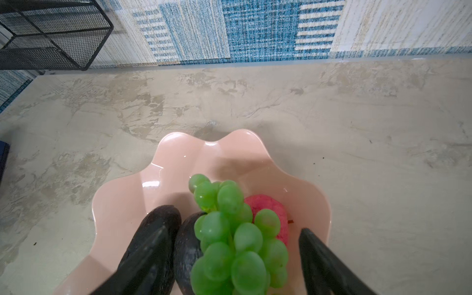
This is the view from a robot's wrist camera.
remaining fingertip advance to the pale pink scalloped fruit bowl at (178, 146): 137 mm
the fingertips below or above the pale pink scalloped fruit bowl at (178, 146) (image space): below
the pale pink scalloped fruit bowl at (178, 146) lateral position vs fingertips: 76 mm to the left
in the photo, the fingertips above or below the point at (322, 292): above
